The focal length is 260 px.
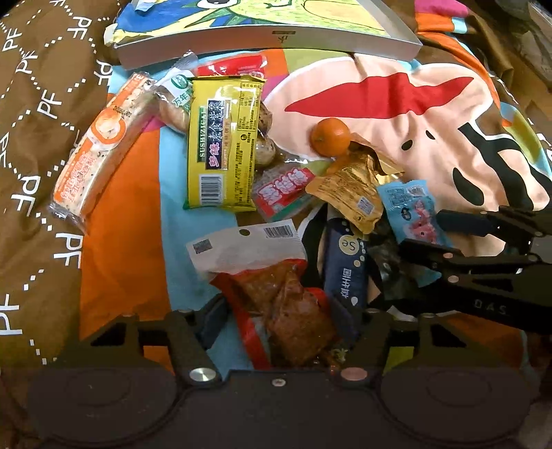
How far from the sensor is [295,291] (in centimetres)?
14.7

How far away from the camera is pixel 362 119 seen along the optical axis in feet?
0.777

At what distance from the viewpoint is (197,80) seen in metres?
0.153

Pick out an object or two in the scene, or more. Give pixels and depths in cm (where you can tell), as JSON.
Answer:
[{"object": "yellow pack", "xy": [224, 142], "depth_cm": 17.2}, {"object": "navy bar", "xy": [347, 269], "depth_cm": 17.6}, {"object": "brown quilt", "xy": [38, 138]}, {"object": "orange-white cracker pack", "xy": [93, 152], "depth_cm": 14.7}]

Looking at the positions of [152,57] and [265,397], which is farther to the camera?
[152,57]

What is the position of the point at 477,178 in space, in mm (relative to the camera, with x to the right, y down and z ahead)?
(209, -63, 206)

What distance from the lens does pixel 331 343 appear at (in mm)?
134

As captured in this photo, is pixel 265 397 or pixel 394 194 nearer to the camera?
pixel 265 397

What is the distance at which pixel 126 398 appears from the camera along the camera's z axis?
0.145ft

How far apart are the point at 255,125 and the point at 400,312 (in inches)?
6.80

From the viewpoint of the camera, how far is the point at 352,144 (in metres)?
0.221

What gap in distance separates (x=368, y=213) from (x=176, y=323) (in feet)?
0.507

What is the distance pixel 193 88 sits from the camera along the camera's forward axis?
15.3 cm

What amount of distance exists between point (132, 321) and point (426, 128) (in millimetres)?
302

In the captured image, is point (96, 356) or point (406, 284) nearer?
point (96, 356)

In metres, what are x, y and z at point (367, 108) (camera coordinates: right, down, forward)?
(0.093, -0.136, 0.236)

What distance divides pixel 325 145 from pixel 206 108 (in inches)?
4.28

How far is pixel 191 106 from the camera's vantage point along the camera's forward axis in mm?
158
